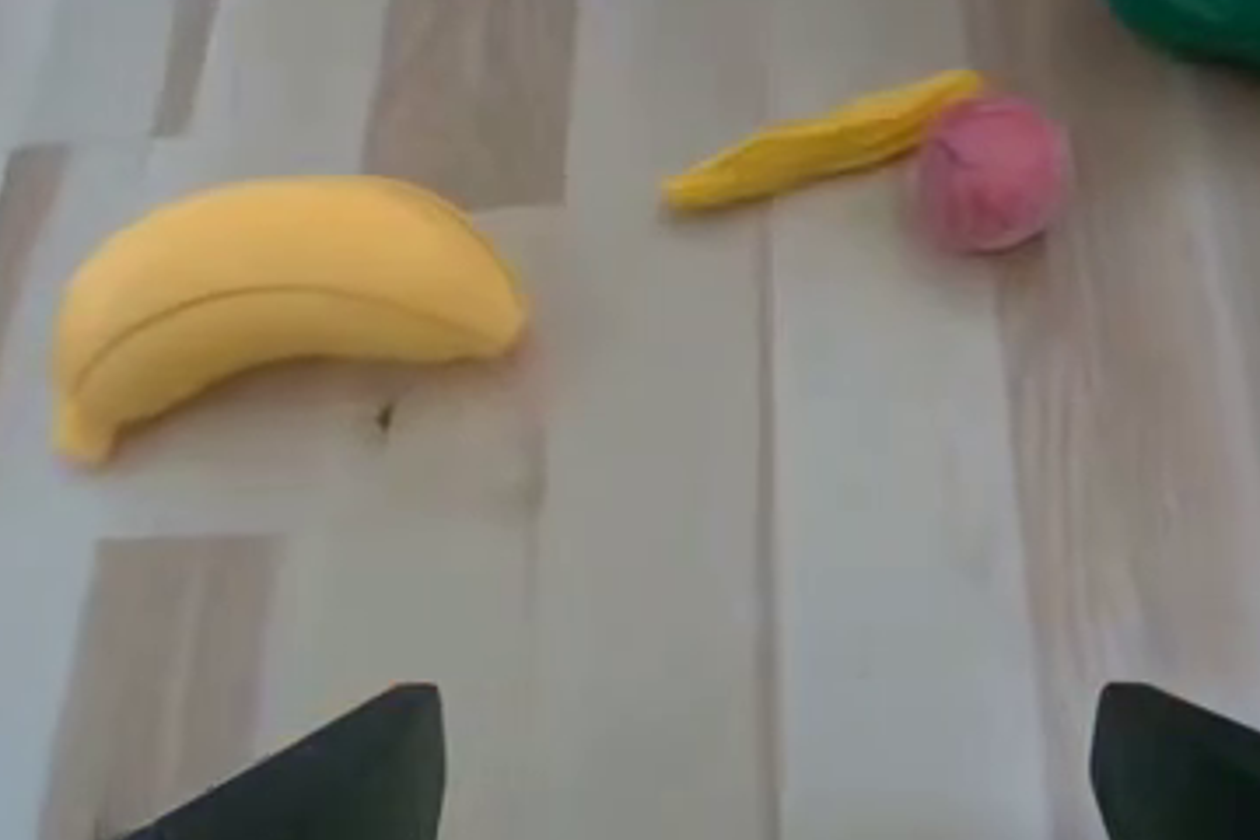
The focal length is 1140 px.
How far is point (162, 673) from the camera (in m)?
0.213
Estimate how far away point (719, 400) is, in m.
0.221
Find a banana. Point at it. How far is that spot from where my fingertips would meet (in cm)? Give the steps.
Where the fingertips would meet: at (776, 727), depth ≈ 10.9 cm
Banana: at (278, 267), depth ≈ 20.7 cm
Ahead = object depth − fingertip depth = 20.7 − 10.9 = 9.8 cm
Right of the fingertips ≈ -8.1 cm
Down from the fingertips ≈ -6.7 cm
Distance = √(ahead² + right² + down²) = √(9.8² + (-8.1)² + (-6.7)²) = 14.4 cm
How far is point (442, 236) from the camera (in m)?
0.212
